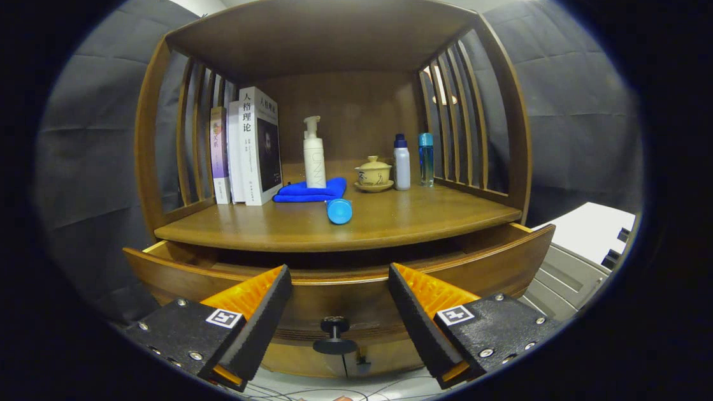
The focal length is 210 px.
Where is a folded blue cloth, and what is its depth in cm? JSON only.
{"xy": [310, 192], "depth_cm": 40.8}
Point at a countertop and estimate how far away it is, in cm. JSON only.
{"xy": [408, 219], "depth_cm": 25.5}
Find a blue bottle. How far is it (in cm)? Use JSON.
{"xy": [426, 159], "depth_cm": 45.5}
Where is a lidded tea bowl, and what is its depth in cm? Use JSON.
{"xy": [374, 173], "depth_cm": 42.9}
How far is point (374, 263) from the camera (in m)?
0.31
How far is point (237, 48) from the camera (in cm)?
30.4
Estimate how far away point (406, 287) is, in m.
0.10
